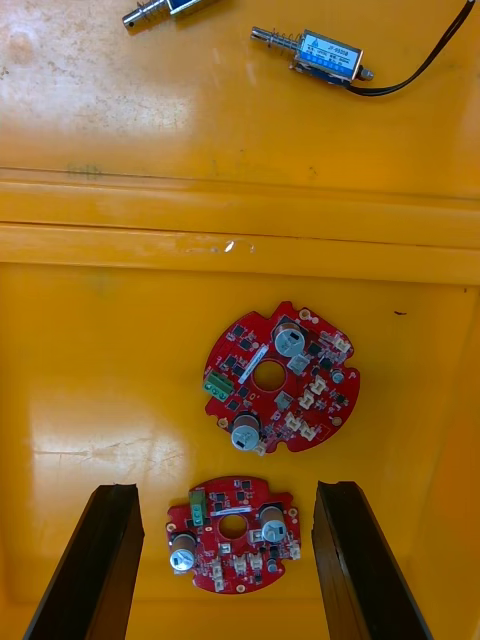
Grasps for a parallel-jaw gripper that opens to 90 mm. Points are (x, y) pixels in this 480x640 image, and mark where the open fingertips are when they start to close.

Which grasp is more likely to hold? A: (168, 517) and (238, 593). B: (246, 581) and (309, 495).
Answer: A

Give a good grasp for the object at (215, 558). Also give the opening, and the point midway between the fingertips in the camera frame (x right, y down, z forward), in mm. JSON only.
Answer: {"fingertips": [[274, 491], [279, 585]], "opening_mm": 88, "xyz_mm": [33, 163, 276]}

